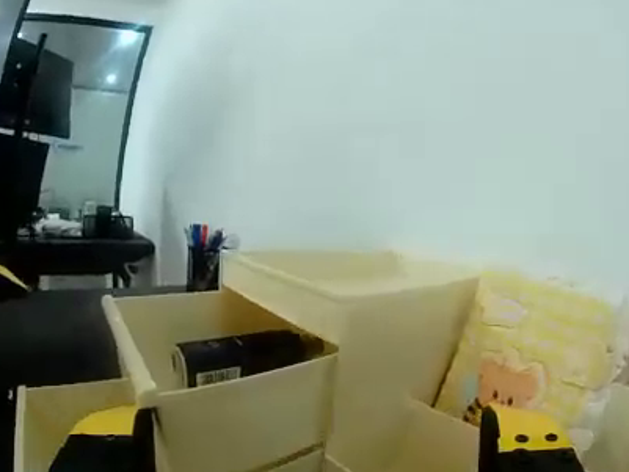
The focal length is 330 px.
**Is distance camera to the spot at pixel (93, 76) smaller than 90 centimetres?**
no

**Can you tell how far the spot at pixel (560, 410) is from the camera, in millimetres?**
142 millimetres from the camera.

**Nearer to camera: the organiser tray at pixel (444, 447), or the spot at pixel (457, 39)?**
The organiser tray at pixel (444, 447) is in front.

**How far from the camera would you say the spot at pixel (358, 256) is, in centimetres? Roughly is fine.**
I'd say 33 centimetres.

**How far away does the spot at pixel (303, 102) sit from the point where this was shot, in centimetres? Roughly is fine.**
I'd say 52 centimetres.

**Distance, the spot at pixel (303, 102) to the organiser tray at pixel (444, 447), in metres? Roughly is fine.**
My estimate is 0.51 metres.

